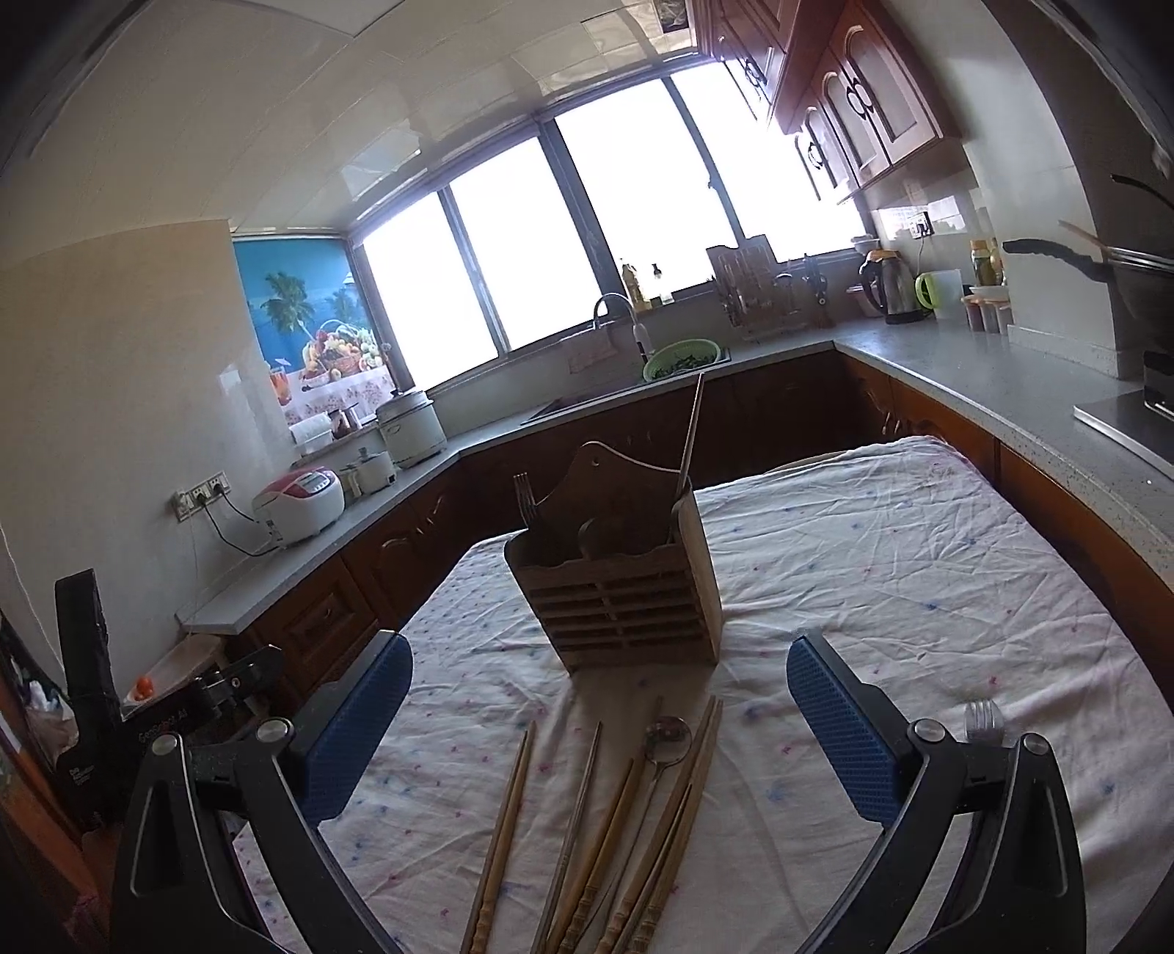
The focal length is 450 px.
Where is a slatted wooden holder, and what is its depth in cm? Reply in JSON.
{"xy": [629, 607], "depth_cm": 34.7}
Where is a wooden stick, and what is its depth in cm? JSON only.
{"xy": [588, 770], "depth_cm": 28.6}
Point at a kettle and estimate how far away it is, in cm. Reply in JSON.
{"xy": [886, 276], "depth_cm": 112.1}
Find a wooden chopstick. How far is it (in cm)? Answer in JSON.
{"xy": [687, 770], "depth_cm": 26.0}
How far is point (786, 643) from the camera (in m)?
0.334
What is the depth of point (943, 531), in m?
0.354
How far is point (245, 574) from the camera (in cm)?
121.6
